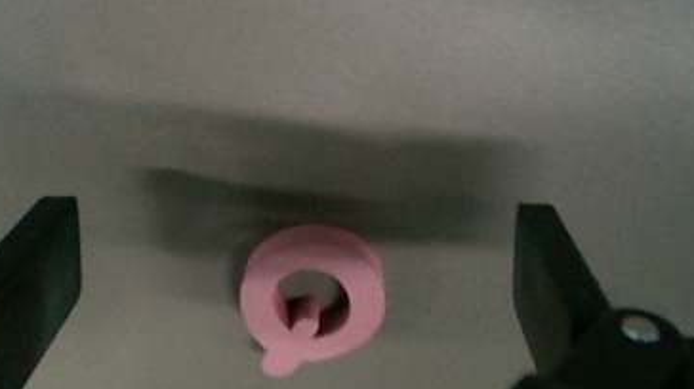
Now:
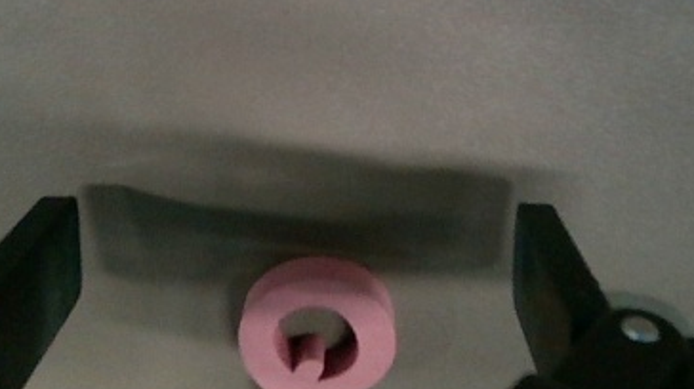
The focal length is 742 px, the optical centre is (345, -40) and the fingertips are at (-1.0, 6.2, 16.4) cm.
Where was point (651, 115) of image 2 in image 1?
[618, 92]
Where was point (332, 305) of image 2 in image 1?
[327, 268]
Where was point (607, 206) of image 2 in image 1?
[578, 176]
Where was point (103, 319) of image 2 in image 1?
[114, 283]
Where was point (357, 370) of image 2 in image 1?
[349, 329]
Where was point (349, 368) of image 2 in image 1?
[342, 327]
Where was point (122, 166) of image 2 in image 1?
[132, 142]
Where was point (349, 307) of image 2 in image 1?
[343, 271]
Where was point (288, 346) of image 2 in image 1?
[286, 306]
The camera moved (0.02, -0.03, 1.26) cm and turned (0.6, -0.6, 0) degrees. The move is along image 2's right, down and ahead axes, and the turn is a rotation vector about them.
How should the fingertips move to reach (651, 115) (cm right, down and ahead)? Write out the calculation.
Match in image 1: (618, 92)
Lens distortion: small
Without the rotation = (618, 92) rotated by (-0.6, 0.6, 0) degrees = (627, 101)
Parallax in x = 627 - 651 = -24 px
Pixels from centre = 627 - 345 = 282 px
Depth = (focal length * move right - pixels from centre * move ahead) / parallax = (742 * 0.02 - 282 * 1.26) / (-24) = (14.84 - 355.32) / (-24) = -340.48 / (-24) = 14.2 cm
Right of the camera = (x - centre x) * depth / focal length = (651 - 345) * 14.2 / 742 = 5.9 cm
Down from the camera = (y - centre y) * depth / focal length = (115 - (-40)) * 14.2 / 742 = 3.0 cm
From the fingertips = (right, down, depth) - fingertips = (5.9, 3.0, 14.2) - (-1.0, 6.2, 16.4) = (6.9, -3.2, -2.2) cm
If I closed now, would that point be between the fingertips? no
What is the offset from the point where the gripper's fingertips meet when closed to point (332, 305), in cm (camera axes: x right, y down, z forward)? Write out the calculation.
Match in image 1: (327, 268)
Lens distortion: small
Without the rotation = (327, 268) rotated by (-0.6, 0.6, 0) degrees = (335, 277)
Parallax in y = 277 - 305 = -28 px
Pixels from centre = 277 - (-40) = 317 px
Depth = (focal length * move down - pixels from centre * move ahead) / parallax = (742 * (-0.03) - 317 * 1.26) / (-28) = (-22.26 - 399.42) / (-28) = -421.68 / (-28) = 15.1 cm
Right of the camera = (x - centre x) * depth / focal length = (332 - 345) * 15.1 / 742 = -0.3 cm
Down from the camera = (y - centre y) * depth / focal length = (305 - (-40)) * 15.1 / 742 = 7.0 cm
From the fingertips = (right, down, depth) - fingertips = (-0.3, 7.0, 15.1) - (-1.0, 6.2, 16.4) = (0.7, 0.8, -1.3) cm
If I closed now, would that point be between the fingertips? yes
